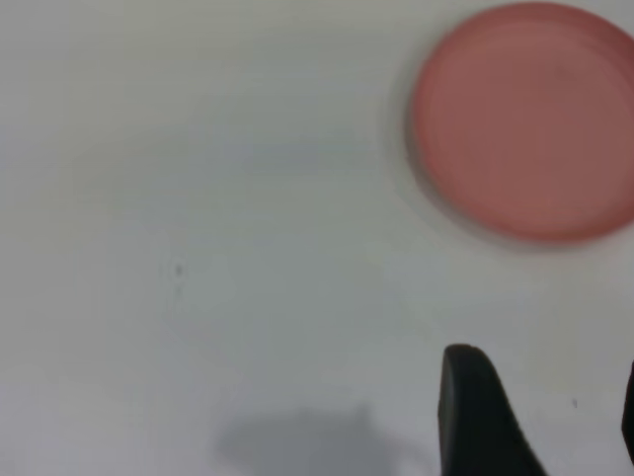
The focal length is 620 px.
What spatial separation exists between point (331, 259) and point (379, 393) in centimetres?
10.2

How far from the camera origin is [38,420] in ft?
1.427

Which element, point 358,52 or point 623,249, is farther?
point 358,52

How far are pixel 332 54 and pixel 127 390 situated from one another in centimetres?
30.5

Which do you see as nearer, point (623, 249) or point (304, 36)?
point (623, 249)

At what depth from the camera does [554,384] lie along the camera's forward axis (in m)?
0.431

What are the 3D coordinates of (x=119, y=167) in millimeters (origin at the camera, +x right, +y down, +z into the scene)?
(-153, -55, 486)

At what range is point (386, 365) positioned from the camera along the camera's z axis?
43.8 cm

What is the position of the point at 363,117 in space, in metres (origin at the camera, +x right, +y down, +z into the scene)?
(0.037, -0.095, 0.493)

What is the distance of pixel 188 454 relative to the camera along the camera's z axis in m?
0.426

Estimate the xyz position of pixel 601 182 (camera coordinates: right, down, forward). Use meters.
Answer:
(0.215, -0.042, 0.471)

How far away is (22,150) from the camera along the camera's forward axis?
1.612 ft

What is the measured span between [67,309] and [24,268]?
46mm

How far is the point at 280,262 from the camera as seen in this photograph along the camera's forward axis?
0.461m

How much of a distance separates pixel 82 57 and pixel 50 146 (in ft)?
0.265

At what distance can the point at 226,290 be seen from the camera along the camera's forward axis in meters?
0.456

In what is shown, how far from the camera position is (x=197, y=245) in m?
0.466

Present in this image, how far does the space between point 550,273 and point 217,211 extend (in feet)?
0.825

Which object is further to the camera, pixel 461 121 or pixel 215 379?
pixel 461 121

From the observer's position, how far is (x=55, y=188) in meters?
0.482

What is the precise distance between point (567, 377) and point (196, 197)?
0.299m
